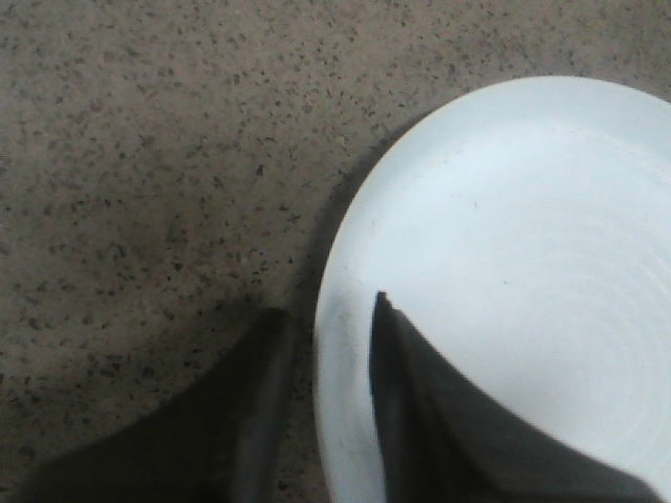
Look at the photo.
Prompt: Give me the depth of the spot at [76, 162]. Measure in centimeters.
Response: around 14.5 cm

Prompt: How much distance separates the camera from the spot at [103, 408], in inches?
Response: around 5.1 in

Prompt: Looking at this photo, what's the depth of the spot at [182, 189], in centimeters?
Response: around 15.0 cm

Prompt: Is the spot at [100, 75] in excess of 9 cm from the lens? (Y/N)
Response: Y

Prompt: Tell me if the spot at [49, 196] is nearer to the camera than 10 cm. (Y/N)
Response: N

